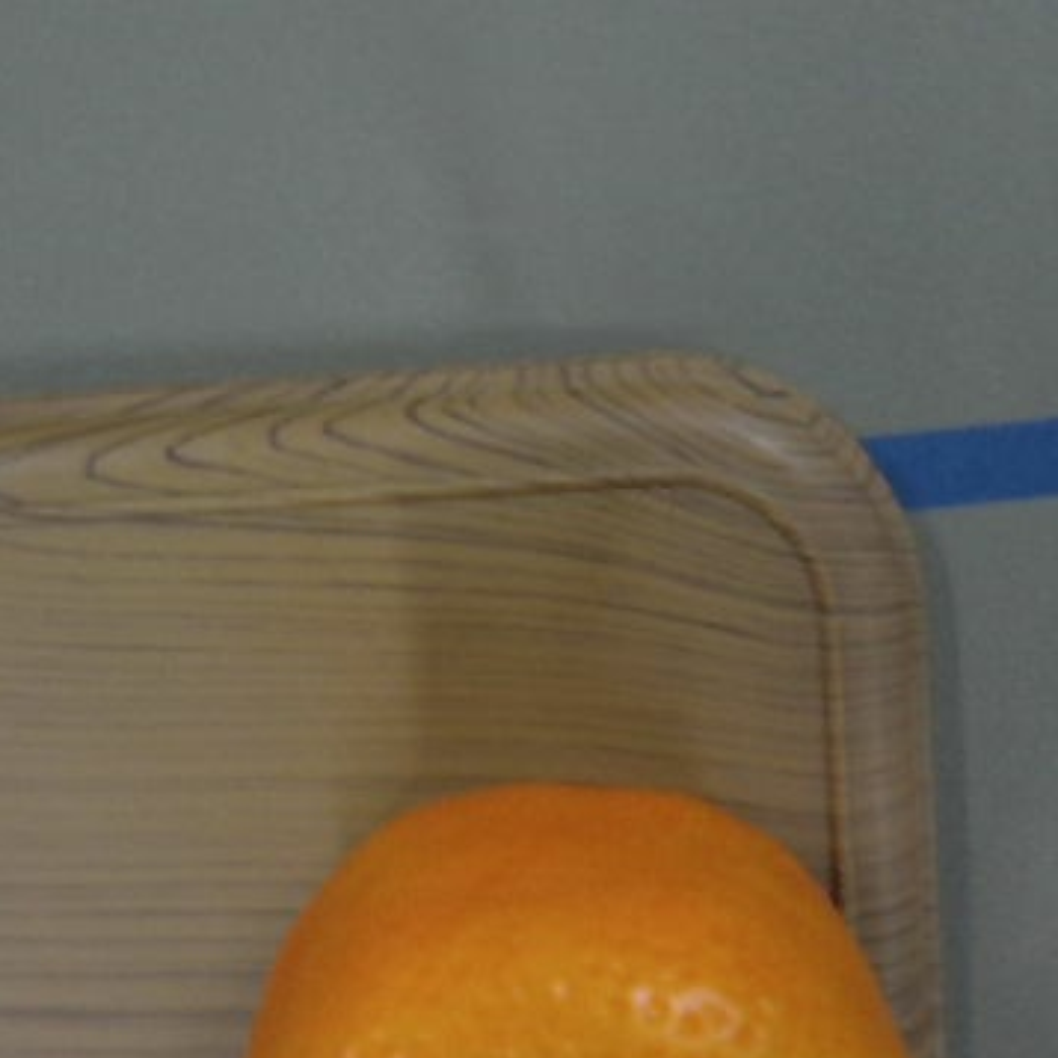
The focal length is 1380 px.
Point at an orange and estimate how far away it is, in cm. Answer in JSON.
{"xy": [540, 967], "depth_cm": 12.4}
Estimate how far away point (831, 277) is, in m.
0.176
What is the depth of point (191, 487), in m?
0.166
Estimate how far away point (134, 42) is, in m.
0.174
